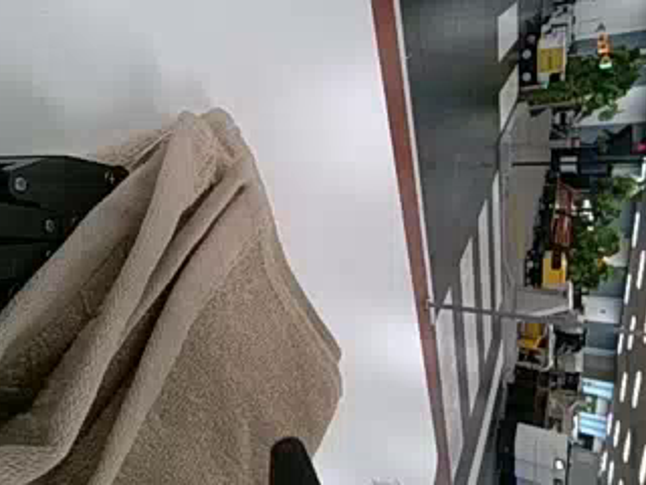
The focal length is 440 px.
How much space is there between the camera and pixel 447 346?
401.5 centimetres

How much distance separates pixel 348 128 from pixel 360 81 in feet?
0.155

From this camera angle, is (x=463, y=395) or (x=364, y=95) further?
(x=463, y=395)

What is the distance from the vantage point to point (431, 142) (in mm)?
3316

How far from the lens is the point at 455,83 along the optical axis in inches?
148.10

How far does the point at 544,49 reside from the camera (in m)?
6.766

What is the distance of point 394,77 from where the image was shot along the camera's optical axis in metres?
2.770

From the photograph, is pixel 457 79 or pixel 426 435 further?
pixel 457 79

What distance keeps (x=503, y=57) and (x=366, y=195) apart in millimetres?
5928

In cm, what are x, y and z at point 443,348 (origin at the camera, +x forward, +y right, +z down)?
(389.2, 104.7, 93.0)

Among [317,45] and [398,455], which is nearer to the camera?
[317,45]

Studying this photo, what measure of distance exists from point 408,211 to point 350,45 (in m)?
2.744

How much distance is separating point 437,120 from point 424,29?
0.659 meters

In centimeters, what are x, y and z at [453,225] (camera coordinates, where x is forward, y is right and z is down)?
(398.5, 116.0, -15.3)

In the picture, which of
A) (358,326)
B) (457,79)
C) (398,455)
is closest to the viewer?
(358,326)

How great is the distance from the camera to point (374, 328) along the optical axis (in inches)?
17.28

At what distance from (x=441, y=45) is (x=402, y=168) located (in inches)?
45.50

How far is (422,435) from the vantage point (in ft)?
1.942

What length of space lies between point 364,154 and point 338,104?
0.060 meters

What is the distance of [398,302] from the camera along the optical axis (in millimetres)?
486

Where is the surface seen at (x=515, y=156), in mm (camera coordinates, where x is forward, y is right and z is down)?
(6434, 2769, -1237)

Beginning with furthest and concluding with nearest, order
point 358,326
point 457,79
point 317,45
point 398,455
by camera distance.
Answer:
point 457,79
point 398,455
point 358,326
point 317,45

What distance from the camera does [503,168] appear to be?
232.11 inches
